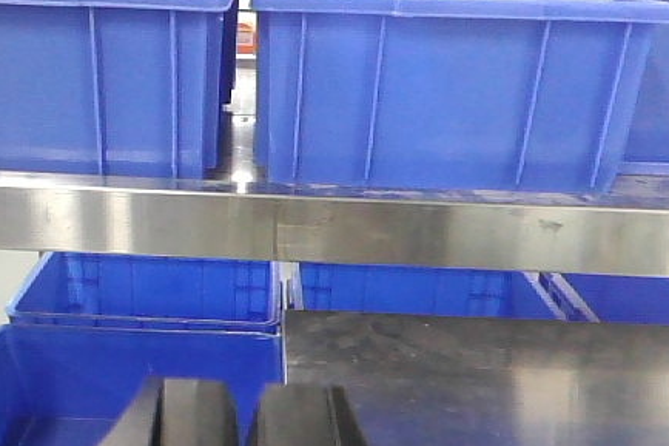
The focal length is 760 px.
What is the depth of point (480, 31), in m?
0.633
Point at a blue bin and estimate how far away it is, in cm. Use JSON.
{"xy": [392, 85], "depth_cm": 65.5}
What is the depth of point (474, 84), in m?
0.652
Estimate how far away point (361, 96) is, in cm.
65.9
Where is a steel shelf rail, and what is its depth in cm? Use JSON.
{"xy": [657, 227], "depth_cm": 62.3}
